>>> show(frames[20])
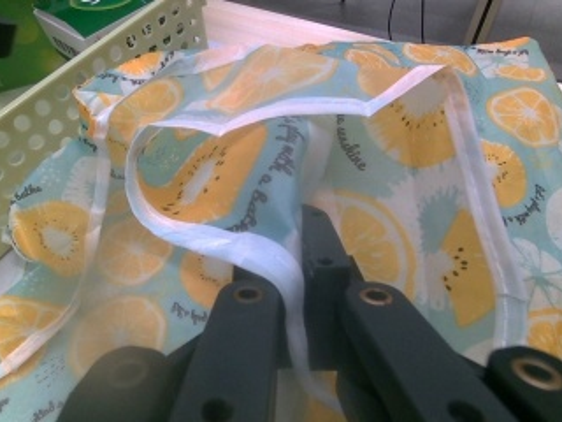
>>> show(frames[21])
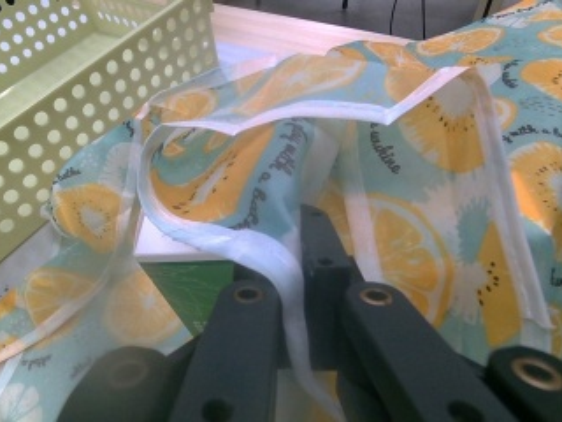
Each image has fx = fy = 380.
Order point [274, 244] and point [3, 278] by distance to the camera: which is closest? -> Pretty sure it's point [274, 244].
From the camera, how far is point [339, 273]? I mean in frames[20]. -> It's 8.0 centimetres away.
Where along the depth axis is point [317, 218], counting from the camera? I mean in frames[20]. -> About 10.2 centimetres from the camera.
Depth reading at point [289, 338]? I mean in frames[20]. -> Somewhere near 8.0 centimetres.
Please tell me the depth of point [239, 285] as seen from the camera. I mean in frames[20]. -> Looks like 7.5 centimetres.
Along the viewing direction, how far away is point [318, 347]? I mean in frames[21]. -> 8.2 centimetres, roughly.
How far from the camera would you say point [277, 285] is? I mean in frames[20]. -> It's 8.0 centimetres away.
